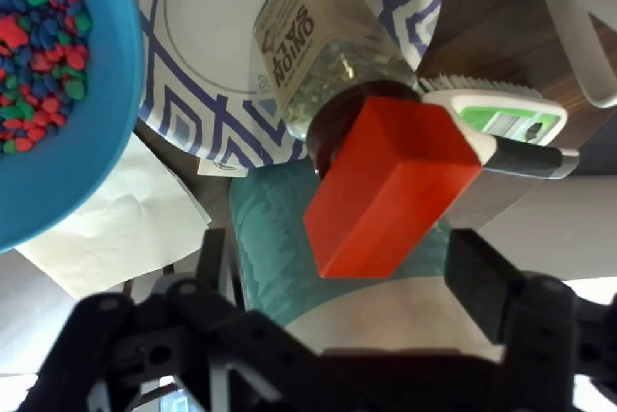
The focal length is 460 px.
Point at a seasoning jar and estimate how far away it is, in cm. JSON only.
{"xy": [336, 63], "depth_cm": 16.5}
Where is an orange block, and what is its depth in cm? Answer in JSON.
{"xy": [406, 165], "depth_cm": 12.6}
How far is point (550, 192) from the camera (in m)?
1.404
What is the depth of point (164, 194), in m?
0.308
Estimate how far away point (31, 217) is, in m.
0.182
